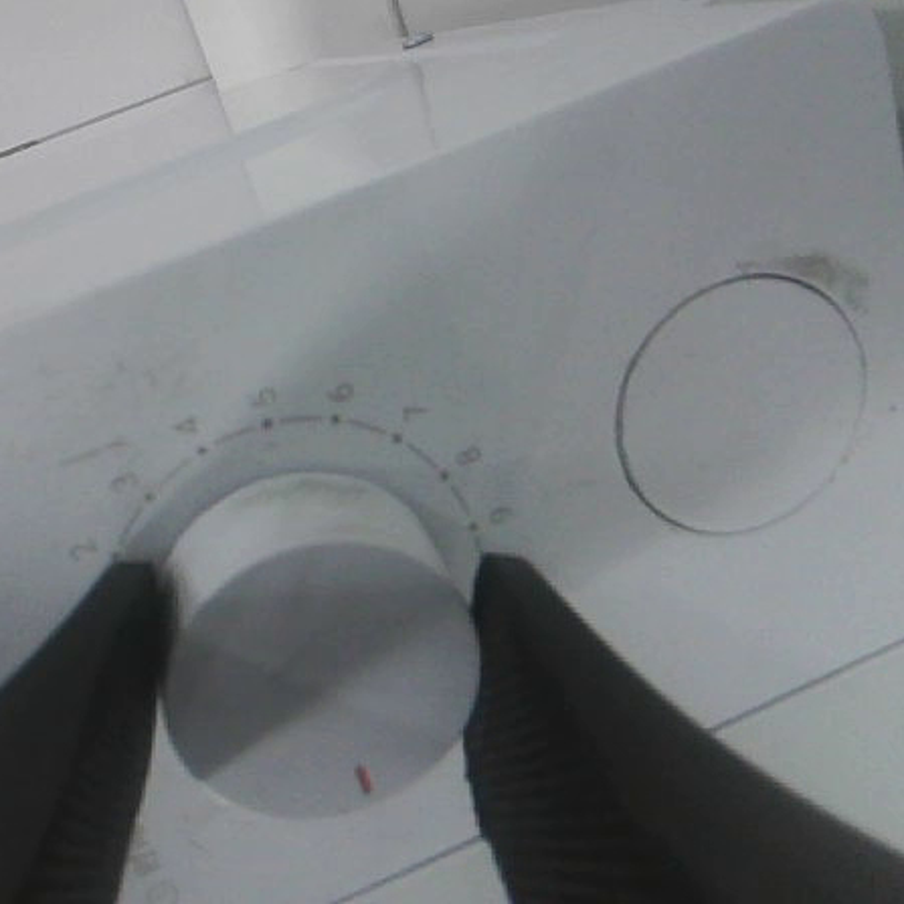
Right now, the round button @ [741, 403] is 6.5 centimeters from the gripper tips.
